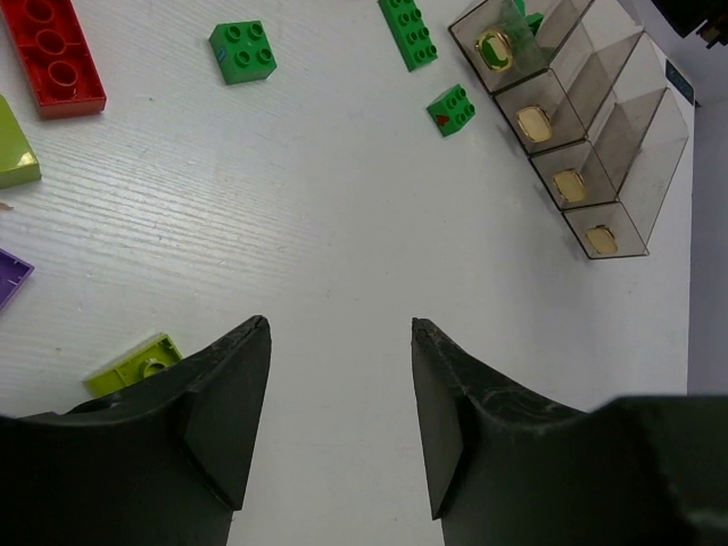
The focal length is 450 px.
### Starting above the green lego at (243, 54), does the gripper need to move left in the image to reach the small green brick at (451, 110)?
no

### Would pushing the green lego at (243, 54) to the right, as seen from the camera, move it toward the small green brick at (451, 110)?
yes

